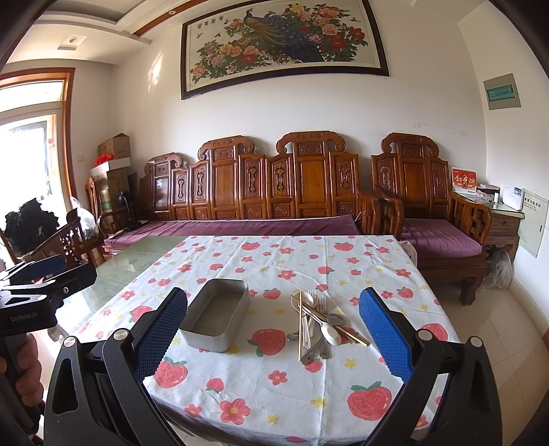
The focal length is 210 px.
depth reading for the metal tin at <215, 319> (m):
0.48
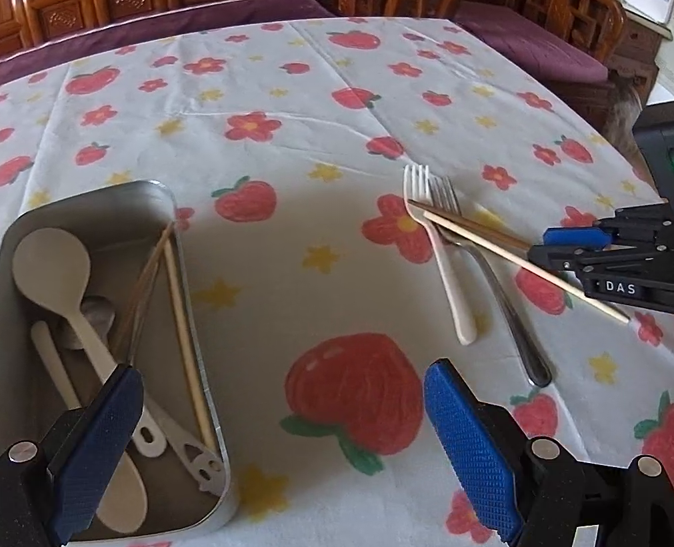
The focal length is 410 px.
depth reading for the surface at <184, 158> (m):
0.34
